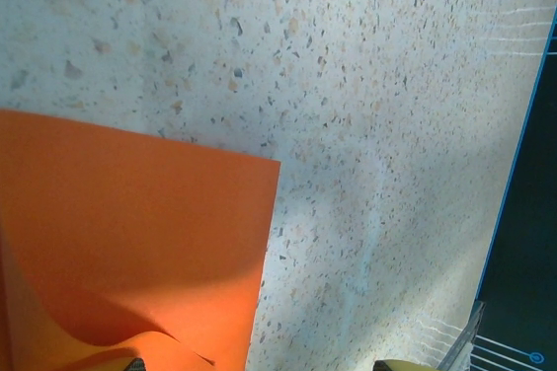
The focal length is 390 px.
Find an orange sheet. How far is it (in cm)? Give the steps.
Pixel: (132, 233)
Edges: (67, 363), (113, 130)
Size in the image = sqrt((113 - 67)^2 + (363 - 130)^2) = 237 px
True size ≈ 4.8 cm
Depth = focal length * true size / size in the image = 390 * 4.8 / 237 = 7.9 cm
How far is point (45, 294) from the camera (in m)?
0.07
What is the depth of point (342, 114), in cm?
14.0
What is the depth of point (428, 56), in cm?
18.7
